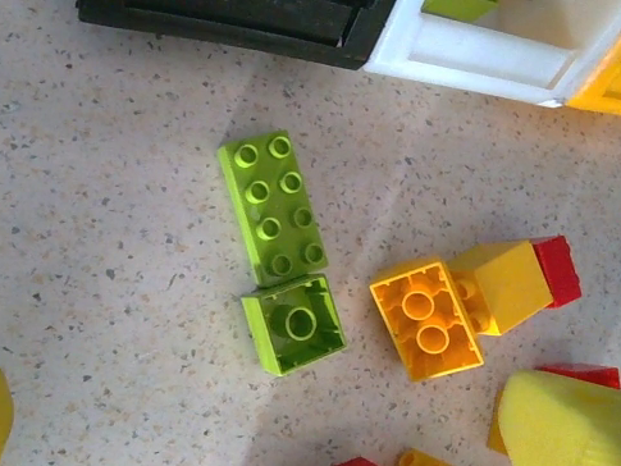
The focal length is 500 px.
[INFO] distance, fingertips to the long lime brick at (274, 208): 13 cm
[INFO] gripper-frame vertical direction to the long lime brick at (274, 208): Down
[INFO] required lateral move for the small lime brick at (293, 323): Right
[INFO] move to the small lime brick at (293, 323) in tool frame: 2 cm to the right, 6 cm down and 9 cm forward
